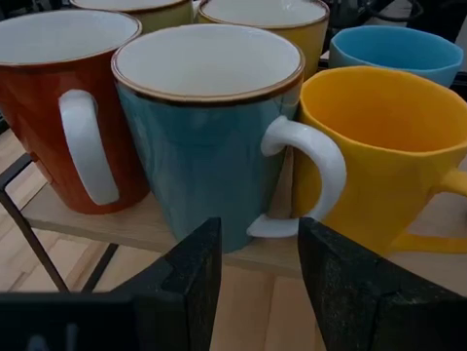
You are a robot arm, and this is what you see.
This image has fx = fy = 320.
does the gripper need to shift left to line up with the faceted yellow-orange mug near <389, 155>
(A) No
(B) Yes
A
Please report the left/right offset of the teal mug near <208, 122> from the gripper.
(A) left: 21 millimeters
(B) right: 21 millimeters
A
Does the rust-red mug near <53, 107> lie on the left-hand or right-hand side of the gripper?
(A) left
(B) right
A
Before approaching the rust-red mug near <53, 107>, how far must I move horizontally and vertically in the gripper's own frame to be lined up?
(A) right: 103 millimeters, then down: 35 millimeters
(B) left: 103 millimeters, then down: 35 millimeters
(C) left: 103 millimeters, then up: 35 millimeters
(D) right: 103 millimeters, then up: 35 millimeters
C
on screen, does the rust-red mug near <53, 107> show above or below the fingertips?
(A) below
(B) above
B
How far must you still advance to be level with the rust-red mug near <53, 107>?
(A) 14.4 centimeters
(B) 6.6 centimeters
B
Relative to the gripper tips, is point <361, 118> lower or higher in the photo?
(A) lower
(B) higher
B
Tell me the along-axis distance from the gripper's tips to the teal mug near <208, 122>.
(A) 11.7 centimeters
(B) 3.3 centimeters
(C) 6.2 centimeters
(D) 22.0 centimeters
B
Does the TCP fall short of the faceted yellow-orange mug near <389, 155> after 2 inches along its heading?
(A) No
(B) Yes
A
